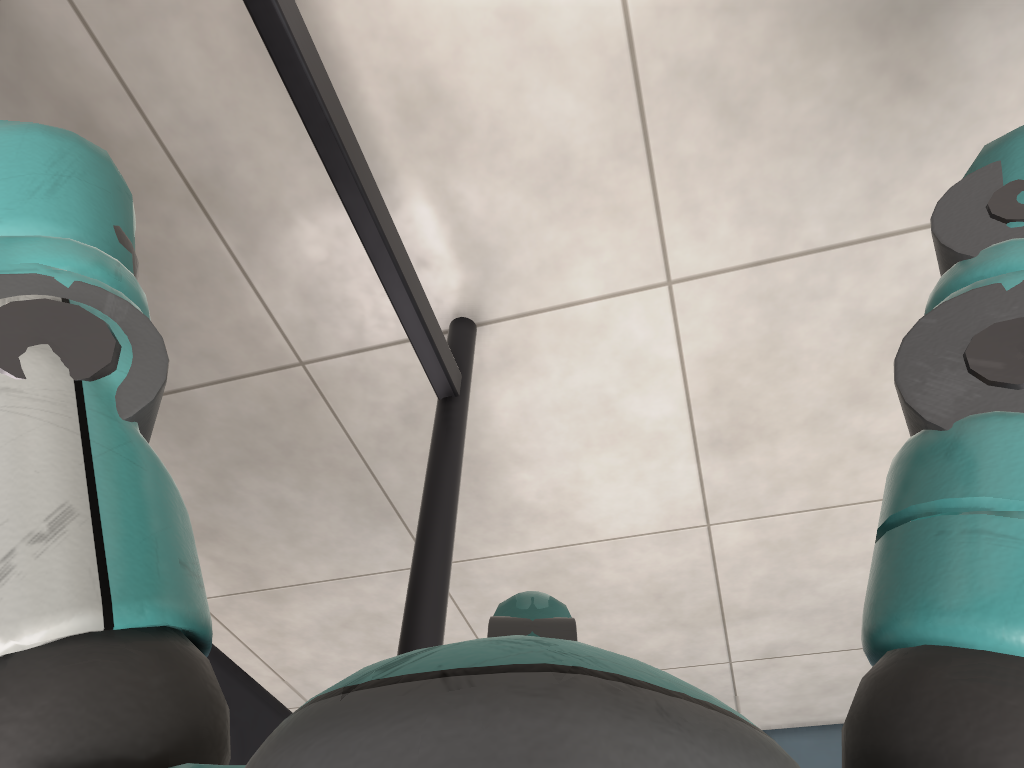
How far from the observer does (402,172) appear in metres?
0.893

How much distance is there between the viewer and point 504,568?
4.916ft

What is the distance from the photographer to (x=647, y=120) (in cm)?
84.0

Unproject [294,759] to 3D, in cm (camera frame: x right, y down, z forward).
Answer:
(-1.0, 1.7, 3.2)

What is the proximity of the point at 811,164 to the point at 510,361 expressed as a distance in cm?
51.2

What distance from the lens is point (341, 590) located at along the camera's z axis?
157.6cm

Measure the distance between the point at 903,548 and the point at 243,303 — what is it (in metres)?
1.083

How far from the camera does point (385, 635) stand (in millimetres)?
1710

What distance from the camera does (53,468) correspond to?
0.061 m

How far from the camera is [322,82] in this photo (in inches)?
26.27

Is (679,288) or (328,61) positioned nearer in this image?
(328,61)

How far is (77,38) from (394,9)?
1.235ft

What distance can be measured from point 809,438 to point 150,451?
4.160 feet

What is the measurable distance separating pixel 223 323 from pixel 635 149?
0.673m

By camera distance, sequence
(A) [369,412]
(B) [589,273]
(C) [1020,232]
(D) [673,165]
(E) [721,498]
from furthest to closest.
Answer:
1. (E) [721,498]
2. (A) [369,412]
3. (B) [589,273]
4. (D) [673,165]
5. (C) [1020,232]

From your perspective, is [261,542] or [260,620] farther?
[260,620]

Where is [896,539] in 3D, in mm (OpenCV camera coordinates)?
(37, 15, 65)

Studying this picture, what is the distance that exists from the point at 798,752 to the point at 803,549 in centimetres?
92.1

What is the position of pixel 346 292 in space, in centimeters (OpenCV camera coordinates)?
(-24.9, -13.7, 102.2)

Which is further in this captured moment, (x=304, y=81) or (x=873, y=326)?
(x=873, y=326)

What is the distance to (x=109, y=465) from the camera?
65 mm

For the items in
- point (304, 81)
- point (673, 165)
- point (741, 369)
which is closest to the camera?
point (304, 81)

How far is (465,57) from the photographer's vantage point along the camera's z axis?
0.797 metres
